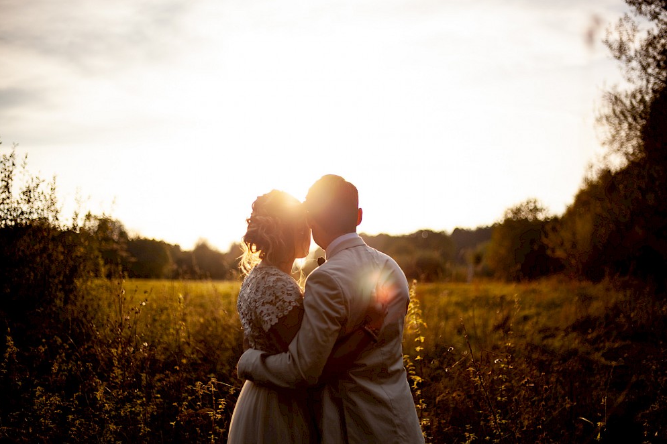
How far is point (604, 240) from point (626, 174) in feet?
9.95

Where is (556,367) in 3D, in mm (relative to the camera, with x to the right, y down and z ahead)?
(3135, 2042, 7021)

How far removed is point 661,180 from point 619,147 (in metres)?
2.78

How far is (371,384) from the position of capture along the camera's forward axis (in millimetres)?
2853

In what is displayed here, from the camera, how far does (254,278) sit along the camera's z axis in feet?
10.4

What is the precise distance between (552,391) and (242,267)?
4.29m

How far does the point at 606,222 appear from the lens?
18.6 m

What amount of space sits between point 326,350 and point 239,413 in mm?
817

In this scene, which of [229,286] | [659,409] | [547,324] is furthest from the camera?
[229,286]

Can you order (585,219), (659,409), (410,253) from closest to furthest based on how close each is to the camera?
1. (659,409)
2. (585,219)
3. (410,253)

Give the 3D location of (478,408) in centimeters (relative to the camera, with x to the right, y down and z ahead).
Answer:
(163, 209, 559)

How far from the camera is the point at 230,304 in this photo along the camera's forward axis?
479 inches

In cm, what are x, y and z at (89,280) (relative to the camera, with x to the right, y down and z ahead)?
(-392, 93, 802)

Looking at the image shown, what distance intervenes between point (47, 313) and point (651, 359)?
9054 mm

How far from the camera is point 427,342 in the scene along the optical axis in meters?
8.37

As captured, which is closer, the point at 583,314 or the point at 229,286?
the point at 583,314

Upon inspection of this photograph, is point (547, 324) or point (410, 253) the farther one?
point (410, 253)

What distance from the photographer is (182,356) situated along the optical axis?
6.71 metres

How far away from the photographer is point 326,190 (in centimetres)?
293

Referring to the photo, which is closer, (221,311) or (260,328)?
(260,328)

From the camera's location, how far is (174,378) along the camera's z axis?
5581mm

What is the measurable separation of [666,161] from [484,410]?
13025mm

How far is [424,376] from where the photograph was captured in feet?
20.0
